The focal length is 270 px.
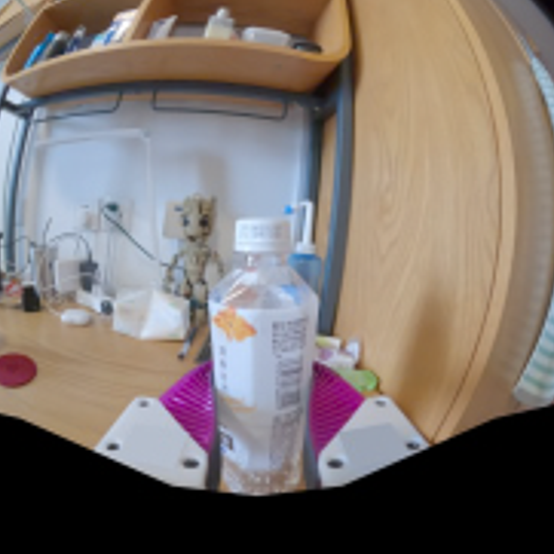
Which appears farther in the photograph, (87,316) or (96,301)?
(96,301)

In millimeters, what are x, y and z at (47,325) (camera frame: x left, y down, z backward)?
(407, 102, -338)

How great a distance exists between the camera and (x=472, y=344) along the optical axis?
197 millimetres

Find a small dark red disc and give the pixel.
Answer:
[16, 371]

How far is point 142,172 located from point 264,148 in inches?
12.15

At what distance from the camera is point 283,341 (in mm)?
102

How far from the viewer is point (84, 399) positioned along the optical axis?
0.712 ft

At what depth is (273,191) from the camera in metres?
0.63

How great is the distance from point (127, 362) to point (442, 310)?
1.321ft

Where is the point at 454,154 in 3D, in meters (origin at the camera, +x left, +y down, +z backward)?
(-0.194, -0.124, -0.215)

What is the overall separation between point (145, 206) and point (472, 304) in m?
0.65

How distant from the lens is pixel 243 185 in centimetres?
61.2

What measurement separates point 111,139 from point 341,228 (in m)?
0.59

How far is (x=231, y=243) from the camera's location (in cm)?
63.4

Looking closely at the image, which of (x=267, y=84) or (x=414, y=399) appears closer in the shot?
(x=414, y=399)

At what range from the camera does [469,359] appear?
0.644ft

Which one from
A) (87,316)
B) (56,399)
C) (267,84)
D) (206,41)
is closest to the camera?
(56,399)

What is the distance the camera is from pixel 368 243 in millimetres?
401
